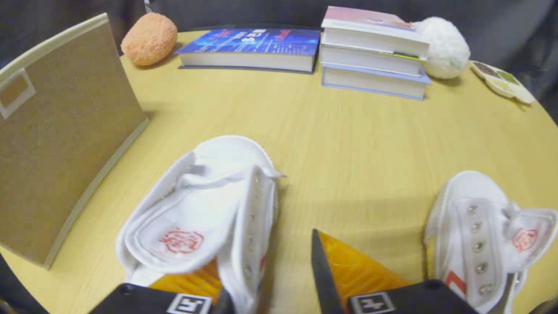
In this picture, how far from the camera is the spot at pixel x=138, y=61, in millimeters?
408
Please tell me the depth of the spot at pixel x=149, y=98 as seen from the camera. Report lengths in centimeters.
34.9
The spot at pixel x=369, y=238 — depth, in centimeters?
17.2
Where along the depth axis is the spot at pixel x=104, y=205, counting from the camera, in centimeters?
19.9
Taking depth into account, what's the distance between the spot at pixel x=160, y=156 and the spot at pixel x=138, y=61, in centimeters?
32.3
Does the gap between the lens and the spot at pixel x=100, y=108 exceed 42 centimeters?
No.
